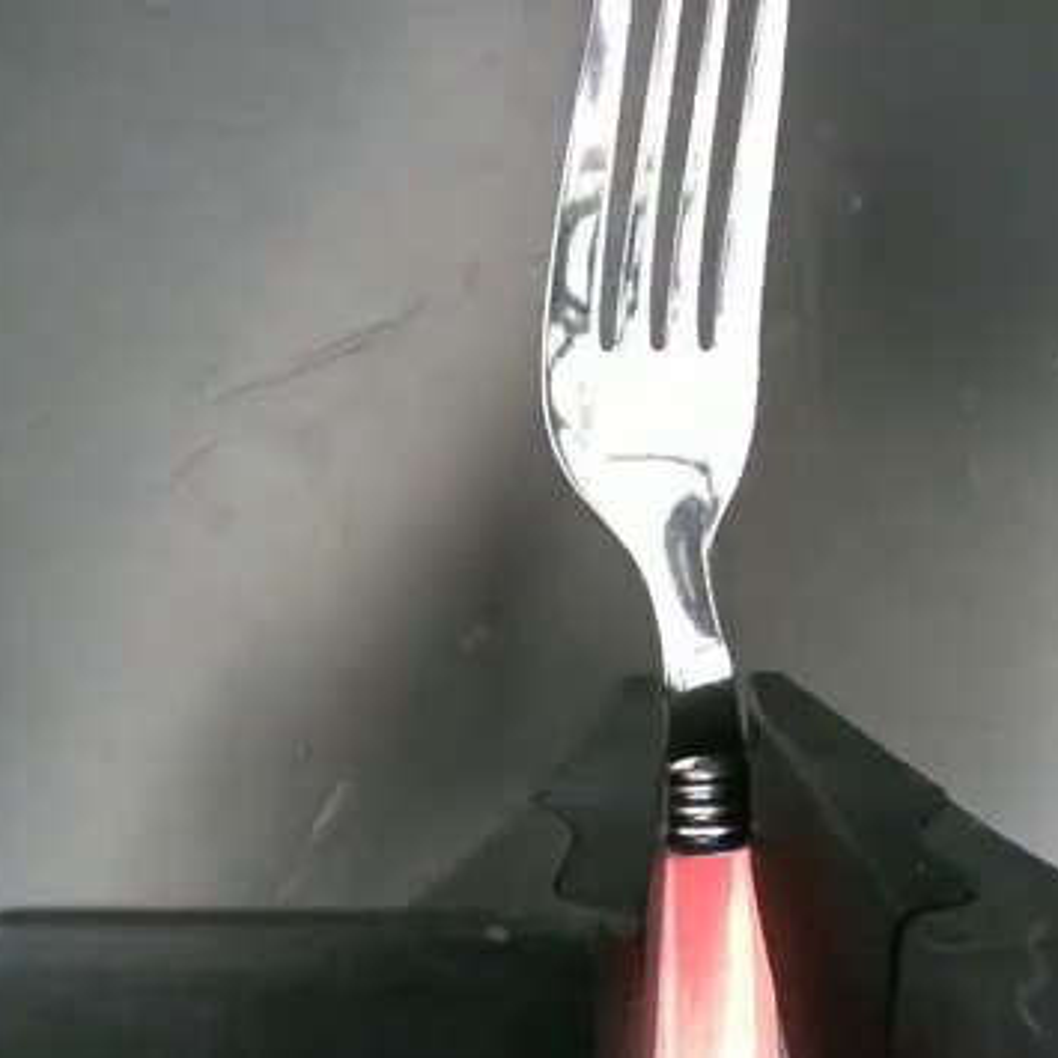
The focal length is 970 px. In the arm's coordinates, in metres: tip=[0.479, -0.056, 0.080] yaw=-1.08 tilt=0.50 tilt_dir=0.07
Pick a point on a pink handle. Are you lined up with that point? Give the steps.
Pink handle: at (710, 970)
Spot straight below the gripper: (575, 688)
Offset right in the picture ≈ -0.001 m
Offset up in the picture ≈ -0.027 m
Picture right, in the arm's axes = (cos(yaw), sin(yaw)) = (cos(-1.08), sin(-1.08)) = (0.471, -0.882)
Picture up, in the arm's axes = (-sin(yaw), cos(yaw)) = (0.882, 0.471)
Move = offset right · picture right + offset up · picture up = -0.001 · (0.471, -0.882) + (-0.027) · (0.882, 0.471) = (-0.024, -0.012) m
Target = tip + move = (0.479, -0.056) + (-0.024, -0.012) = (0.455, -0.068) m
Length of the move = √((-0.024)² + (-0.012)²) = 0.027 m
Lined up (within 0.02 m)? 0.027 ≥ 0.02, so no
